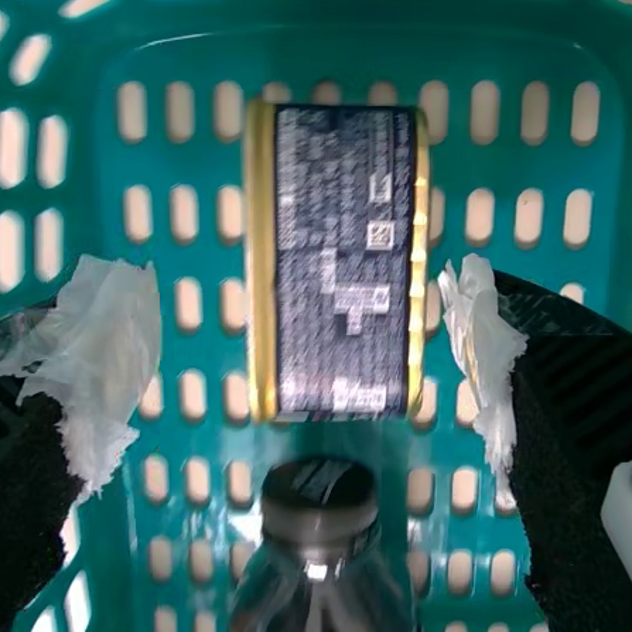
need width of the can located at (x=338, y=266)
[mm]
51 millimeters

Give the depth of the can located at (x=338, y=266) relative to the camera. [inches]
6.1 inches

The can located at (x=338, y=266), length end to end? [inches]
3.5 inches

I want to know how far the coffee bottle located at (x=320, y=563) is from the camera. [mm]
173 millimeters

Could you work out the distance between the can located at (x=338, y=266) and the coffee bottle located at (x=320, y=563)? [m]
0.095 meters

